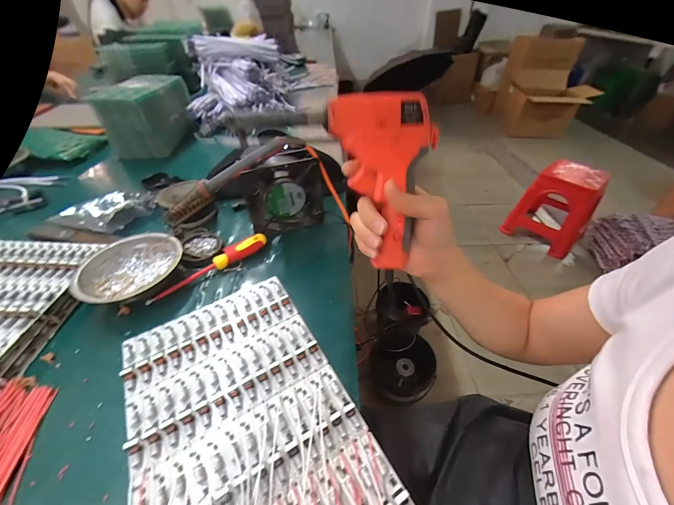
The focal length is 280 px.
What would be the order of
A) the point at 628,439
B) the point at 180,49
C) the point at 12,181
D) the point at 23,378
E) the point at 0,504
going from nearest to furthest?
the point at 628,439, the point at 0,504, the point at 23,378, the point at 12,181, the point at 180,49

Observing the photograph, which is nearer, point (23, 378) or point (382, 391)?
point (23, 378)

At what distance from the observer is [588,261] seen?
1374mm

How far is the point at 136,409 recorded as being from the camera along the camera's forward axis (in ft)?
0.920

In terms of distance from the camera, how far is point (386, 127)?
0.755 feet

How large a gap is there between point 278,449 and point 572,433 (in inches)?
9.45

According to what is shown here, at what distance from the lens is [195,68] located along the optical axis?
3.442 feet

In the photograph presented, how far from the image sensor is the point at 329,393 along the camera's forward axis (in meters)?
0.288

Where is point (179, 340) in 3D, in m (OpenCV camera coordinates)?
(-0.185, 0.103, 0.332)

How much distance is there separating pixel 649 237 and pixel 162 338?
162.0 centimetres

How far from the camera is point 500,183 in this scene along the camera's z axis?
162.5 centimetres

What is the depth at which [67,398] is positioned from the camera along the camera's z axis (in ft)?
0.952

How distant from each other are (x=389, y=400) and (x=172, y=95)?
3.637 ft

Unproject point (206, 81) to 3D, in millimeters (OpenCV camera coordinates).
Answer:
(-470, -616, 1025)

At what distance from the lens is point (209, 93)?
40.79 inches

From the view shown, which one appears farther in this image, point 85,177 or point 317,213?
point 85,177

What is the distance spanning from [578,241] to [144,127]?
1.748m

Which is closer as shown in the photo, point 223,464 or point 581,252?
point 223,464

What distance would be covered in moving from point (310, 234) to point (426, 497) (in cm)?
37.4

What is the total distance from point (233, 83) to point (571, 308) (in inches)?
45.00

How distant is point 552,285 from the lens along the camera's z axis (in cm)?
136.3

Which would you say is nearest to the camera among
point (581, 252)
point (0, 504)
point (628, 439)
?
point (628, 439)

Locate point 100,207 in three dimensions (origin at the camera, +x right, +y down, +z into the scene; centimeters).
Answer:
(-45.2, -8.6, 54.2)
